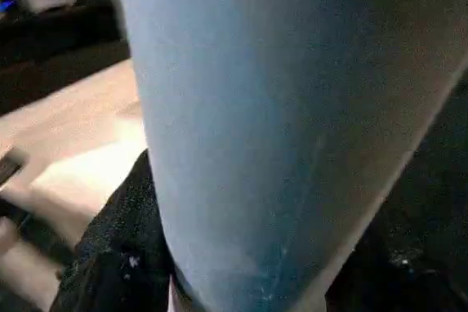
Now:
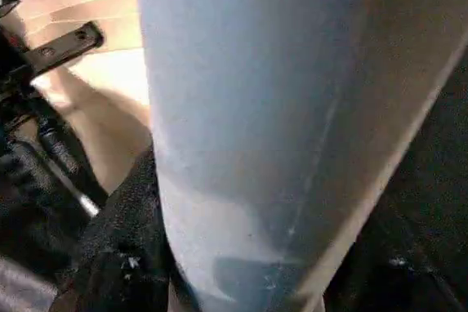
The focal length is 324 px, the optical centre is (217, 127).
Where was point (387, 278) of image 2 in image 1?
on the gripper
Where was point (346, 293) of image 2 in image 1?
on the gripper
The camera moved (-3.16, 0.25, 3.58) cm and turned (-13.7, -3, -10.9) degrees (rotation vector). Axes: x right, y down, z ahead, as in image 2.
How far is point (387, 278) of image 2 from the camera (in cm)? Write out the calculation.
In image 1: it moves with the camera, so can't triangulate
Depth by eye ≈ 6.6 cm
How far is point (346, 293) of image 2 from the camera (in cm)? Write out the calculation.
In image 1: it moves with the camera, so can't triangulate
Depth by eye ≈ 7.5 cm
